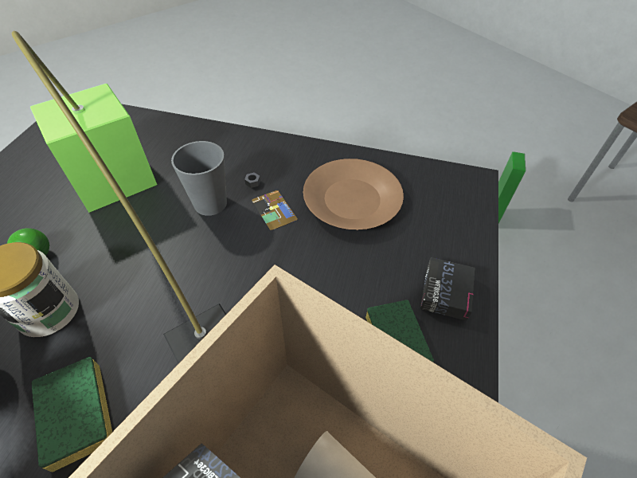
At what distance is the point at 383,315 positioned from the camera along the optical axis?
1.979ft

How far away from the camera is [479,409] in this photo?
34.1 centimetres

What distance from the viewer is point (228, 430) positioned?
508 millimetres

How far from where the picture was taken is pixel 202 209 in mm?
743

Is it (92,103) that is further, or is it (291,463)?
(92,103)

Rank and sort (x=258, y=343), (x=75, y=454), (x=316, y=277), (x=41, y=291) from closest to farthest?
1. (x=258, y=343)
2. (x=75, y=454)
3. (x=41, y=291)
4. (x=316, y=277)

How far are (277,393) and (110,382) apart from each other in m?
0.227

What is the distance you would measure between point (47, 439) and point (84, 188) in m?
0.404

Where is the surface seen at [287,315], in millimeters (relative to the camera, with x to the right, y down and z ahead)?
(-34, 83, 460)

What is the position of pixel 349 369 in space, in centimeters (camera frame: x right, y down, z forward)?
(3.3, 14.1, 45.4)

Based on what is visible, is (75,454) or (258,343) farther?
(75,454)

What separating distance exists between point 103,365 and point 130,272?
0.156m

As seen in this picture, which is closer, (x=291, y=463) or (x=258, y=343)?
(x=258, y=343)

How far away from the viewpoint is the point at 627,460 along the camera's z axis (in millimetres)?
1291

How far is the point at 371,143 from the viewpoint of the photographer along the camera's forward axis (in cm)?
225.6

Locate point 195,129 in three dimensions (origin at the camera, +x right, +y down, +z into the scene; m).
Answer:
(-0.269, -0.239, 0.918)

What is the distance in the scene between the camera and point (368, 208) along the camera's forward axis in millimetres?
767

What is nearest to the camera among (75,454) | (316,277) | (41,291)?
(75,454)

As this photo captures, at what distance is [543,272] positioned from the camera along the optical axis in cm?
172.9

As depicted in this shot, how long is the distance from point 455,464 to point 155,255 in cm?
41.6

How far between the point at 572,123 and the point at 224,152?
2.270 meters

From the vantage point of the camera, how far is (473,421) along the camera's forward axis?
360 millimetres

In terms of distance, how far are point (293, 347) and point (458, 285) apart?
0.277 metres
